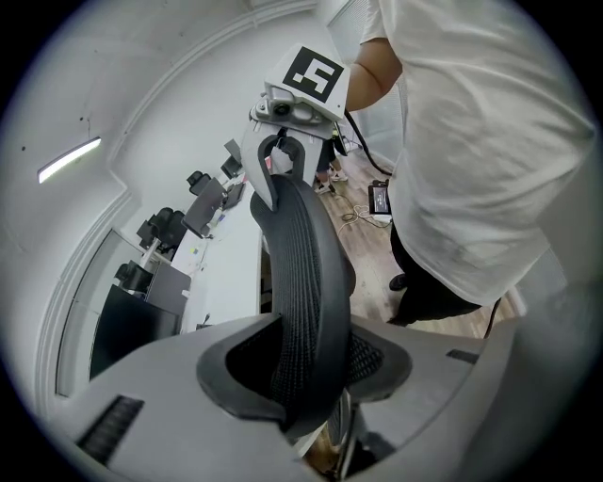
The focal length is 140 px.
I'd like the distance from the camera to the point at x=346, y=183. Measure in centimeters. 222.9 cm
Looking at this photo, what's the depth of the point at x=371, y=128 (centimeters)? 200.7 cm
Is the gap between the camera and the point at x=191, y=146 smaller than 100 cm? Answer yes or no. no
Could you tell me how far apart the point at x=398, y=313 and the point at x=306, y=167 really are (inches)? 51.8 in
